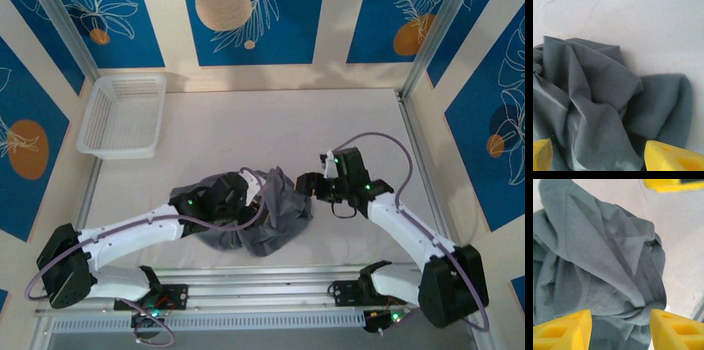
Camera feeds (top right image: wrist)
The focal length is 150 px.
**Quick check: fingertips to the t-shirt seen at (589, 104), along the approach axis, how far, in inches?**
around 1.9 in

